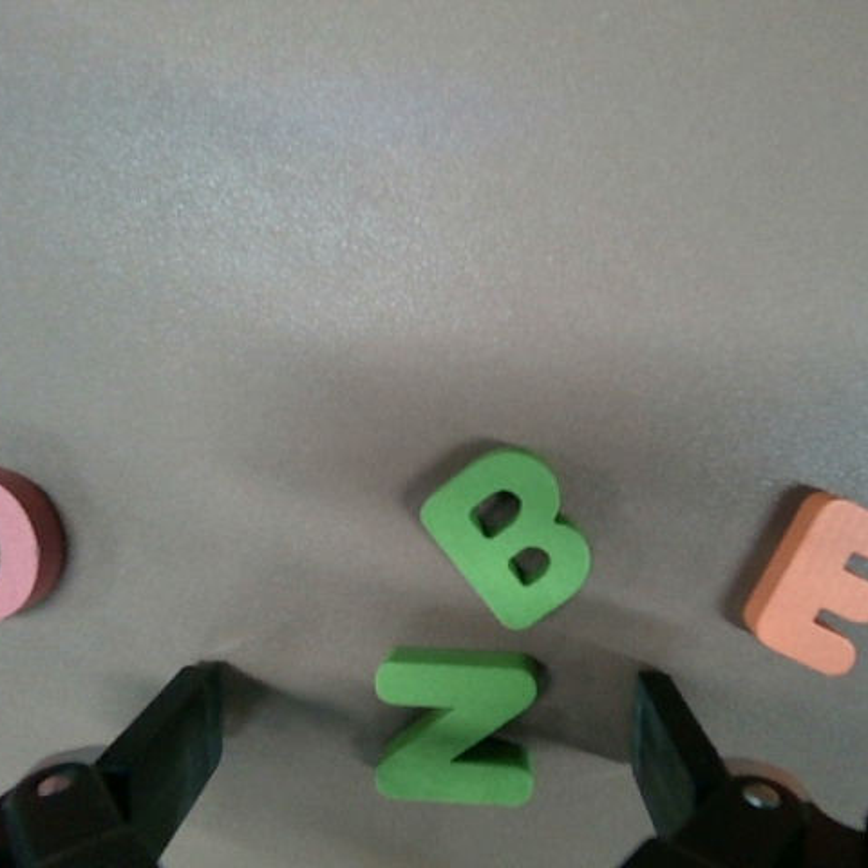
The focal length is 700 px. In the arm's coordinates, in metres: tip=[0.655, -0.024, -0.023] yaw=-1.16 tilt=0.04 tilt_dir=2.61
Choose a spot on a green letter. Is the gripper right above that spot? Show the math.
Green letter: at (458, 727)
Going straight down, the gripper lands at: (426, 706)
Gap right in the picture: about 0.009 m
Gap up in the picture: about 0.009 m (measured in the arm's xy plane; from this camera angle, the point appears below the landing spot)
Picture right, in the arm's axes = (cos(yaw), sin(yaw)) = (cos(-1.16), sin(-1.16)) = (0.399, -0.917)
Picture up, in the arm's axes = (-sin(yaw), cos(yaw)) = (0.917, 0.399)
Move = gap right * picture right + gap up * picture up = 0.009 * (0.399, -0.917) + 0.009 * (0.917, 0.399) = (0.012, -0.005) m
New position = tip + move = (0.655, -0.024) + (0.012, -0.005) = (0.667, -0.029) m
Distance to move = sqrt(0.012^2 + (-0.005)^2) = 0.013 m
Lined up (within 0.02 m)? 0.013 < 0.02, so yes
